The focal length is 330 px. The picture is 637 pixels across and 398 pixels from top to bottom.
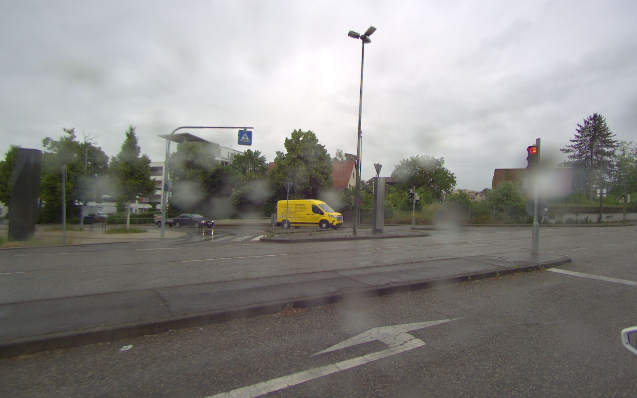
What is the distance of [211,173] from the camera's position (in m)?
44.7

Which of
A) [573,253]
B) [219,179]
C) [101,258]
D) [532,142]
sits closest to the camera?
[101,258]

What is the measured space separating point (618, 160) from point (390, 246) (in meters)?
73.6

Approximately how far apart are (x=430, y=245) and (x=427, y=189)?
6343cm

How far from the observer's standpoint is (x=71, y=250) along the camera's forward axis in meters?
9.65

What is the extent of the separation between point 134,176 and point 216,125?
29.2ft

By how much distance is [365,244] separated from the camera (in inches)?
472

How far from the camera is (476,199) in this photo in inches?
1682

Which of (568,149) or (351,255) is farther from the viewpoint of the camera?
(568,149)

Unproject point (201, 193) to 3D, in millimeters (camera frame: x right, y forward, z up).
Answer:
(-16457, 44921, 1025)

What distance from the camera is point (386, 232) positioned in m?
16.7

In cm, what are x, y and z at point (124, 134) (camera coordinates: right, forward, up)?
(-1469, 2448, 482)

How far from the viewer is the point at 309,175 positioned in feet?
129

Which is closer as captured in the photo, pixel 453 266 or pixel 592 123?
pixel 453 266

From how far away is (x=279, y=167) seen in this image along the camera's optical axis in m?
41.8

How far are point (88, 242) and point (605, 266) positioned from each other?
16.8 meters

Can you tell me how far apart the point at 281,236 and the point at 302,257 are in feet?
16.3

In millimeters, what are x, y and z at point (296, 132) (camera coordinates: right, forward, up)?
(-3051, 40677, 8288)

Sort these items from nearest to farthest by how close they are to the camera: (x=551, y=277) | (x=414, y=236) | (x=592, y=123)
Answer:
(x=551, y=277) < (x=414, y=236) < (x=592, y=123)

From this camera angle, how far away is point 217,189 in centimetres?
4491

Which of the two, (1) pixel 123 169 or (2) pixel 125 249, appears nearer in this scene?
(2) pixel 125 249

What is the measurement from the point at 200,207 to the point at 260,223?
11489mm

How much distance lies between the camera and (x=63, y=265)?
735cm
